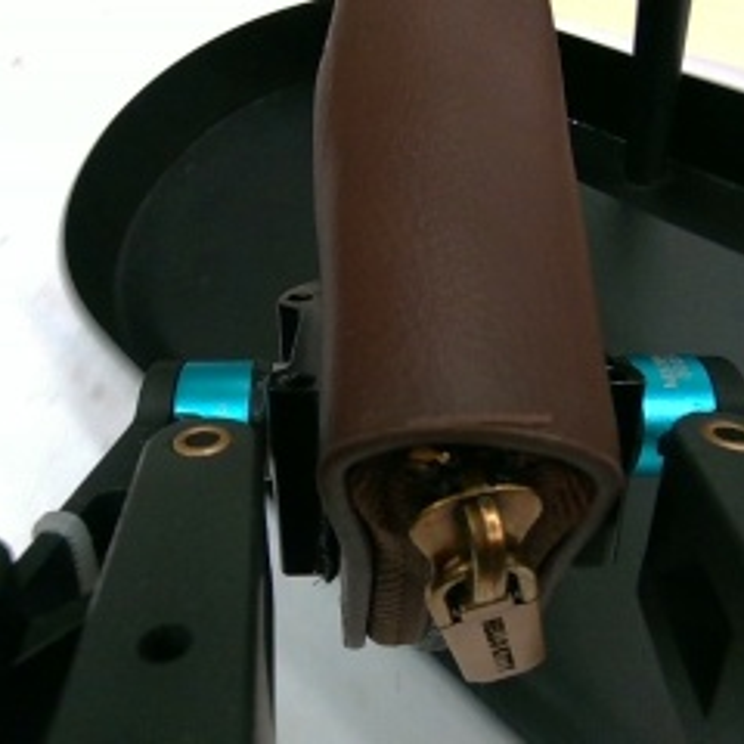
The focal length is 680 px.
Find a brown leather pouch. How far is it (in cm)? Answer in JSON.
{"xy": [463, 373], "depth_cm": 7.0}
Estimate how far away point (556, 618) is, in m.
0.145
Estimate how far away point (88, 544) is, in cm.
7.7
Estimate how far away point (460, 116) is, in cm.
8.3
